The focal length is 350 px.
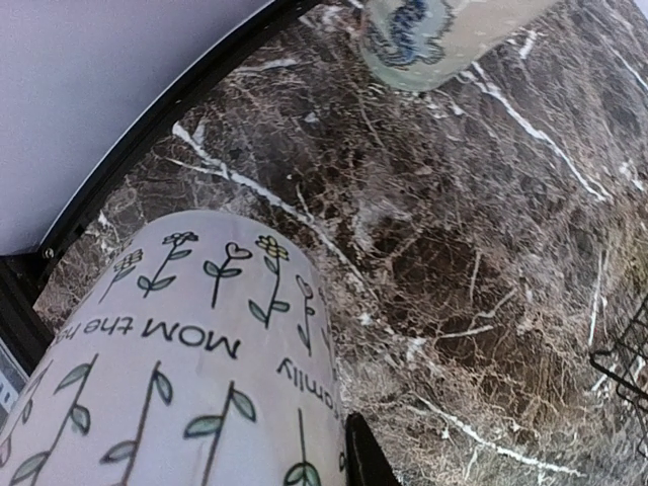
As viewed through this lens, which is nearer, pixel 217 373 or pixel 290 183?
pixel 217 373

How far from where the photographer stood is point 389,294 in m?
0.228

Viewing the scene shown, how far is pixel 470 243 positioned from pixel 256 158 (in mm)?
158

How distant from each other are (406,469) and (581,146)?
0.309m

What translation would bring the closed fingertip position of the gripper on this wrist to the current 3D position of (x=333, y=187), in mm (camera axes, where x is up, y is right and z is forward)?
(90, 9, 131)

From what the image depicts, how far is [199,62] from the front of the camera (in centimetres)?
25.0

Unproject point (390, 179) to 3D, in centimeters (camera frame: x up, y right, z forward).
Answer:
(4.2, 5.0, 22.4)

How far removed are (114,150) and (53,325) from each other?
15.5 cm

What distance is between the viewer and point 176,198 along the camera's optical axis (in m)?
0.219

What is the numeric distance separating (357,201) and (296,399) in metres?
0.172

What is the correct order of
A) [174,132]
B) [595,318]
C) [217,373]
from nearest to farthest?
[217,373]
[174,132]
[595,318]

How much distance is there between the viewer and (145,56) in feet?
0.662

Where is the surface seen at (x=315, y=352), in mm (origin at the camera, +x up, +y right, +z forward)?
(-26, 0, 81)

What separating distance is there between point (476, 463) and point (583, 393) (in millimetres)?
126

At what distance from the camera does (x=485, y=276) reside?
23.0 centimetres

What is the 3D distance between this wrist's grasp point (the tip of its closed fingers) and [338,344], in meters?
0.138

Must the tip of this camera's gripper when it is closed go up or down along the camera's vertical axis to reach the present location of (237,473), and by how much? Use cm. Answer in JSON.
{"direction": "up", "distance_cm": 1.8}

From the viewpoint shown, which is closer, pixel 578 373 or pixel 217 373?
pixel 217 373

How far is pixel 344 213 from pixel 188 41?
179mm

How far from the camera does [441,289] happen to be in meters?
0.229

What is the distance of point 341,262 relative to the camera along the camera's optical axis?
226 mm

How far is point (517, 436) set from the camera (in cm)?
24.0

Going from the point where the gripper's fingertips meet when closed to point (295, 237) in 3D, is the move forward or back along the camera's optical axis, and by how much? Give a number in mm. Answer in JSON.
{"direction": "forward", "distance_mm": 131}

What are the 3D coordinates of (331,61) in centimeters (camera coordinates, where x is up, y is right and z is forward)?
(12.7, 1.1, 21.9)

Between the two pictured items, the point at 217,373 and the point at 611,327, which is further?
the point at 611,327

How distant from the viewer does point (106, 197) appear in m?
0.217

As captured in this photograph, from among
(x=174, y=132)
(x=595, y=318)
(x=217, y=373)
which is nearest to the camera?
(x=217, y=373)
